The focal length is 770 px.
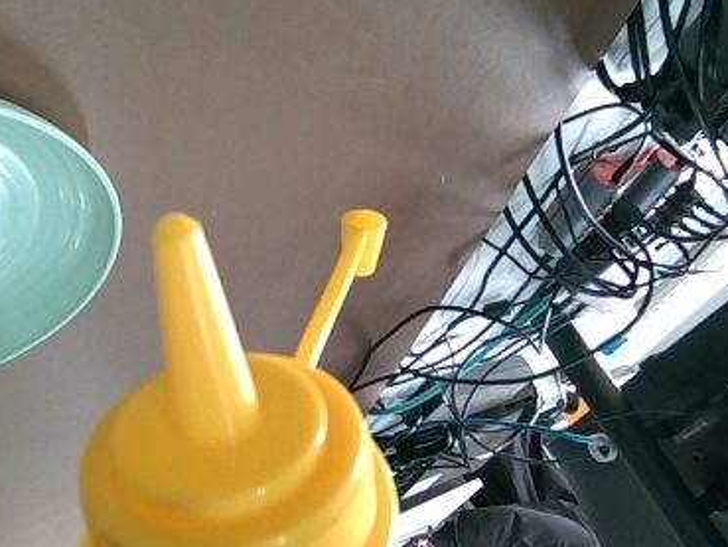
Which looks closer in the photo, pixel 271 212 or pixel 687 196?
pixel 271 212

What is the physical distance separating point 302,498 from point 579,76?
0.46 metres

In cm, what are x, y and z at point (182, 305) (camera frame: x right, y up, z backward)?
(-2.3, -0.4, -9.5)

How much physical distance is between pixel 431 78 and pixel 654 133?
0.751 ft

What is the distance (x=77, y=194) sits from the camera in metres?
0.34

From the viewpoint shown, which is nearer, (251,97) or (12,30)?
(12,30)

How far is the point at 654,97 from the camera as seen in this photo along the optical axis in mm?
536

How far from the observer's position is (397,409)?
0.87 metres

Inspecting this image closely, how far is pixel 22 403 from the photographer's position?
0.49 metres

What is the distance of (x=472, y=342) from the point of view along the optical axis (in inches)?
32.83

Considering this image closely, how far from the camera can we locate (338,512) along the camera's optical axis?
0.305 ft

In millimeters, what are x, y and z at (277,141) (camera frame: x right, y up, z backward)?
(-46, 69, -407)

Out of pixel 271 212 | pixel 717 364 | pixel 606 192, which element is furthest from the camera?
pixel 717 364

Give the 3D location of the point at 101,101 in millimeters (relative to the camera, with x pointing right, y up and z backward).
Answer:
(-112, 73, -326)

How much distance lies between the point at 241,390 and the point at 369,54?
317 mm

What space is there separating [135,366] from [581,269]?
0.41 meters

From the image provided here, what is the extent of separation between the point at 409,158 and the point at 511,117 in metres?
0.08

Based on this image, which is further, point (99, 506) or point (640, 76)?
point (640, 76)

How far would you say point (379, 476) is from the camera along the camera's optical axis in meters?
0.11

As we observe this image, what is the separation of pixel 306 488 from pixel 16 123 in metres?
0.24

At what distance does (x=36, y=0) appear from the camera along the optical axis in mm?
274

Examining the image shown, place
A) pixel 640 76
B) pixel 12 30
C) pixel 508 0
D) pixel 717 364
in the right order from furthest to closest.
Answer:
pixel 717 364
pixel 640 76
pixel 508 0
pixel 12 30

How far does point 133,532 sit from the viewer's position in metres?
0.09
